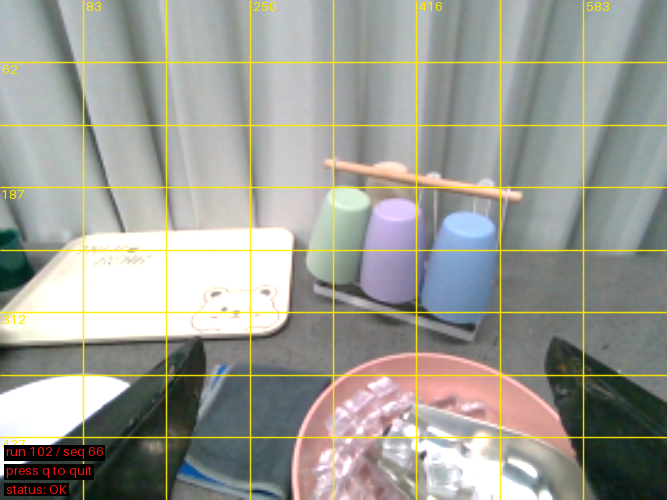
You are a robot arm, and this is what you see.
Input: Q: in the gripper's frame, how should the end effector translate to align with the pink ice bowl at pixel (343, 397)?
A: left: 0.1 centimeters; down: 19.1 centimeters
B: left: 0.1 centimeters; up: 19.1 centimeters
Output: A
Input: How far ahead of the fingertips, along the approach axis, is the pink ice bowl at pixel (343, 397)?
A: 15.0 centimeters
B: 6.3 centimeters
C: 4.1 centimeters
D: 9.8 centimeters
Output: A
